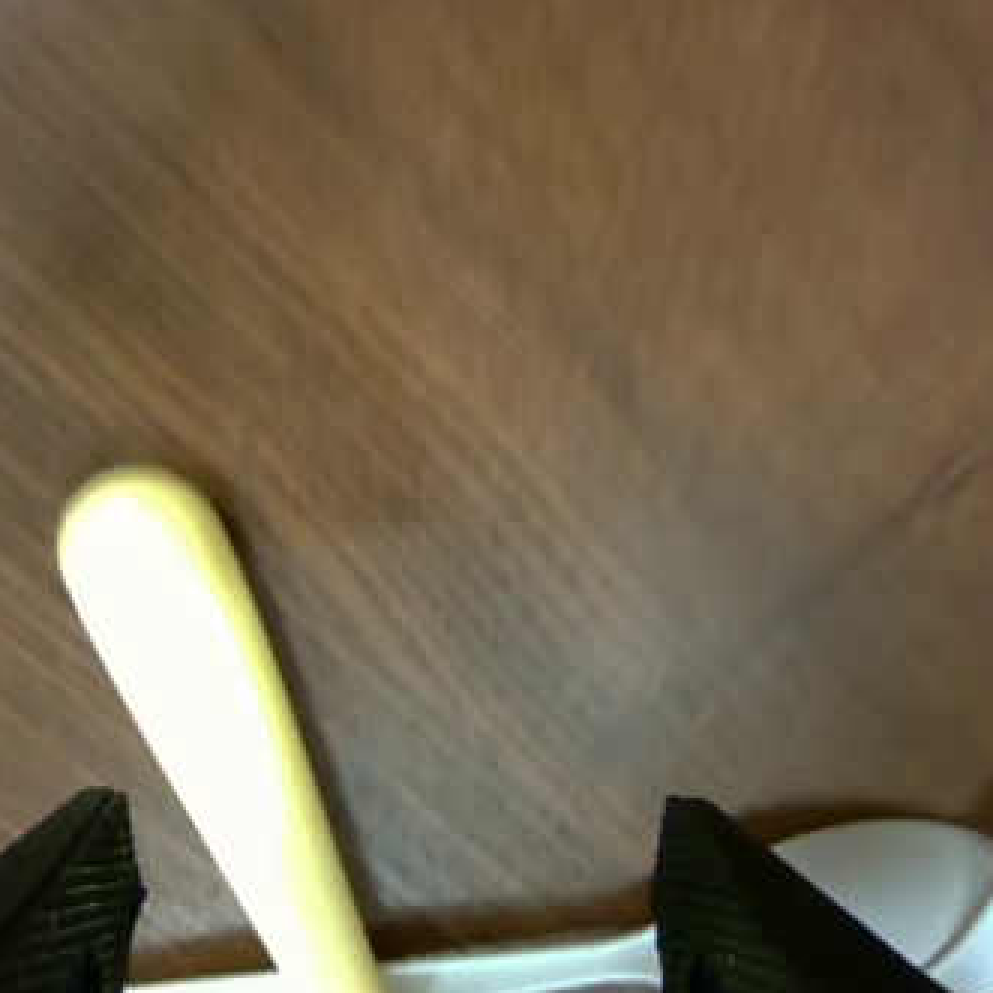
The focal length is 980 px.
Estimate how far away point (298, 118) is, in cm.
12.2
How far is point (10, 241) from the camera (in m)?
0.12
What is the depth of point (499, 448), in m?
0.14
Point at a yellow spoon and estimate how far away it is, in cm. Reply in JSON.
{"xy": [151, 571], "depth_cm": 13.0}
